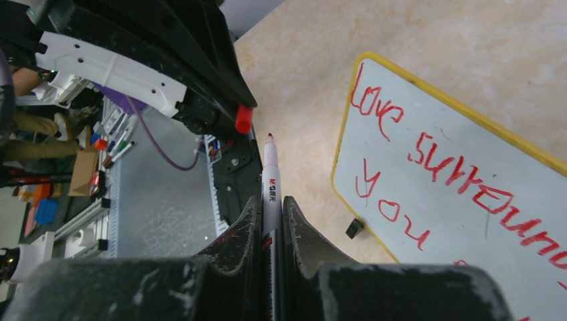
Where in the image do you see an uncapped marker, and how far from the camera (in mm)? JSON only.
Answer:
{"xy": [271, 174], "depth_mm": 154}

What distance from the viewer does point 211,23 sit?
0.694 feet

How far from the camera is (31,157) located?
2.479 metres

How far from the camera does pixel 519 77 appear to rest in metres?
0.357

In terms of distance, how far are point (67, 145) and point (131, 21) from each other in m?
2.923

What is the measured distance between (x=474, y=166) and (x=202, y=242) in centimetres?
48.8

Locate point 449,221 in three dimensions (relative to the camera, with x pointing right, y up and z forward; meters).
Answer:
(0.151, -0.053, 0.260)

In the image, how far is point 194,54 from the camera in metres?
0.183

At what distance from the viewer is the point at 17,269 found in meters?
0.805

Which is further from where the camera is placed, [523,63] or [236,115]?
[523,63]

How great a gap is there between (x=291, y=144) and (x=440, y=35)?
0.946 feet

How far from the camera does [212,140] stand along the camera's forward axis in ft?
2.142

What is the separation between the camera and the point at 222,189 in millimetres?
580

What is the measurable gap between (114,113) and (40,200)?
297.2cm

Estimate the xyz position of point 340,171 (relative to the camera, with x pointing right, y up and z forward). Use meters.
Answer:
(0.078, -0.012, 0.393)

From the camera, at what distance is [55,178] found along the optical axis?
284.3cm

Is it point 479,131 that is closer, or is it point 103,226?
point 479,131

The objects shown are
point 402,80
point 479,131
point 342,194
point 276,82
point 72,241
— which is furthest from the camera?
point 72,241
